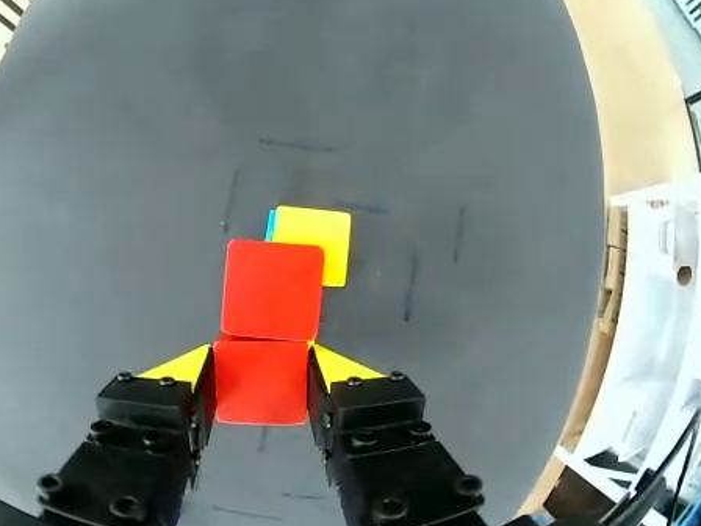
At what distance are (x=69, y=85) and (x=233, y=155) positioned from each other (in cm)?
18.7

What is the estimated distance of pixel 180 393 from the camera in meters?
0.069

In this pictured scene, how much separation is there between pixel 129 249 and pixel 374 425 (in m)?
0.210

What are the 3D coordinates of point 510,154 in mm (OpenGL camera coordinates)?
(135, 82, -237)

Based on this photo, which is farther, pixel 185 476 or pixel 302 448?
pixel 302 448

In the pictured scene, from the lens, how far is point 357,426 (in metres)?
0.074

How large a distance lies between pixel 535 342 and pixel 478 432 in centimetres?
8.7

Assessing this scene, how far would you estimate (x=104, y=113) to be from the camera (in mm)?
191

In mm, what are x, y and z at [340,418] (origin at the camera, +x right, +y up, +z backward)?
(-1, -37, -73)

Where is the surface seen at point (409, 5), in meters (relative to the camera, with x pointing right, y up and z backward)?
(0.067, 0.220, -0.225)

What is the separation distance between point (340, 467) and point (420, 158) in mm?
206

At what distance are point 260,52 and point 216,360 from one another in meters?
0.225

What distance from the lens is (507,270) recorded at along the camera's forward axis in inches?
9.37

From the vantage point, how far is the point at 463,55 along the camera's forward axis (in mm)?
232

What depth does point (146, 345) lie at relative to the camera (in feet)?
0.662

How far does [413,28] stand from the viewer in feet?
0.739

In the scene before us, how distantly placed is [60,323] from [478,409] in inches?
13.69

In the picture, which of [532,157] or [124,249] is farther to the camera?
[532,157]

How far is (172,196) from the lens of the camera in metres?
0.202

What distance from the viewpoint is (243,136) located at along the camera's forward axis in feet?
0.685

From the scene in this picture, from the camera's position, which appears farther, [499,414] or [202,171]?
[499,414]
